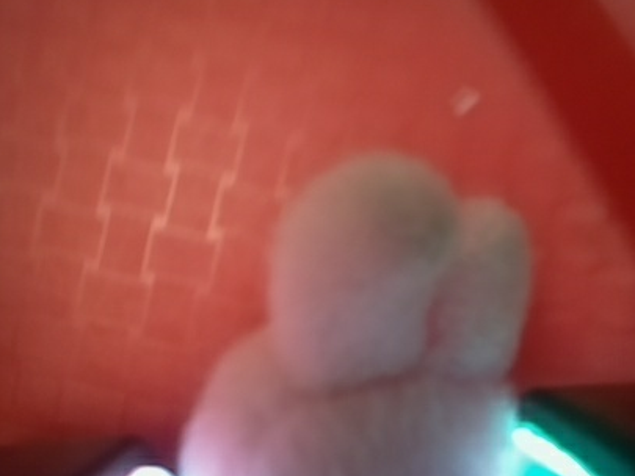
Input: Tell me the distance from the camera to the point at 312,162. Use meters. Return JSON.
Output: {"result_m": 0.092}
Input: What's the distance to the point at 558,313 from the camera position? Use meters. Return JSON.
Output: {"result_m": 0.088}
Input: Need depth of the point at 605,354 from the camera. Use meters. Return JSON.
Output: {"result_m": 0.087}
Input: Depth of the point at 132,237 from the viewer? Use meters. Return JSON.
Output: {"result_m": 0.091}
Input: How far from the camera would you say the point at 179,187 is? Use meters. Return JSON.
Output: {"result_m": 0.092}
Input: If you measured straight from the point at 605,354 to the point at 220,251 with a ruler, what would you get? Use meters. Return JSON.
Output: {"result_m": 0.071}
